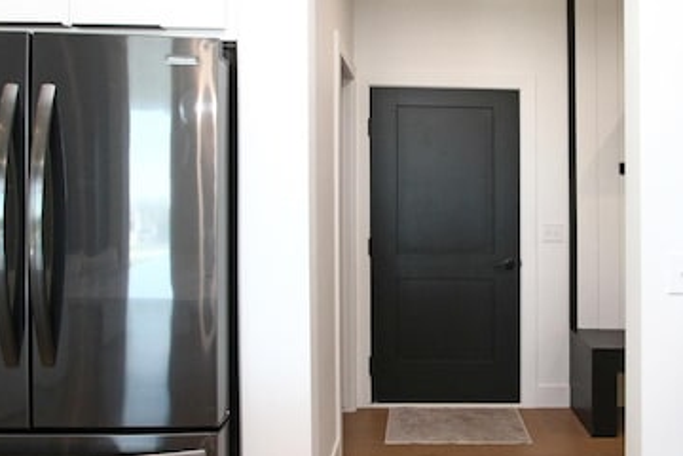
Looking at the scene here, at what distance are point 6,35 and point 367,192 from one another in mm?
2768

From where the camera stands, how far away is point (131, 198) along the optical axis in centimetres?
184

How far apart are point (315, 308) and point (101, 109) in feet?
2.51

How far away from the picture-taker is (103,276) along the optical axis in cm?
184

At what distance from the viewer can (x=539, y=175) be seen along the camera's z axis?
4.38 metres

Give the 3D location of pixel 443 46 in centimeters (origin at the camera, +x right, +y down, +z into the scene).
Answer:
(64, -113, 440)

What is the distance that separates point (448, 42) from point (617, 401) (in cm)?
239

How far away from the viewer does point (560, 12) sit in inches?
171

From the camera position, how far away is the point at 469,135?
442cm

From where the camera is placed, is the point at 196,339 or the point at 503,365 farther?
the point at 503,365

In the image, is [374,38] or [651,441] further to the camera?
[374,38]

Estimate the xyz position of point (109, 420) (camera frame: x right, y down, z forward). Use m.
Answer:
(-0.58, 0.49, 1.84)

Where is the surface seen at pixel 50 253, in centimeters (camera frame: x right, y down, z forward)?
(-71, 7, 184)

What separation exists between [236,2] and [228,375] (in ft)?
3.39

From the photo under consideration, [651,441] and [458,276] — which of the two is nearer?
[651,441]

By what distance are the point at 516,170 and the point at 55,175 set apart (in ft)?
10.3

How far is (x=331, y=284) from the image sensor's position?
3.17 m

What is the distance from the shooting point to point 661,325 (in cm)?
184

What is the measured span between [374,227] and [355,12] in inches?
52.2

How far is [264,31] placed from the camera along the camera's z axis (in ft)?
6.47

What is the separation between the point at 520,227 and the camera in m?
4.39
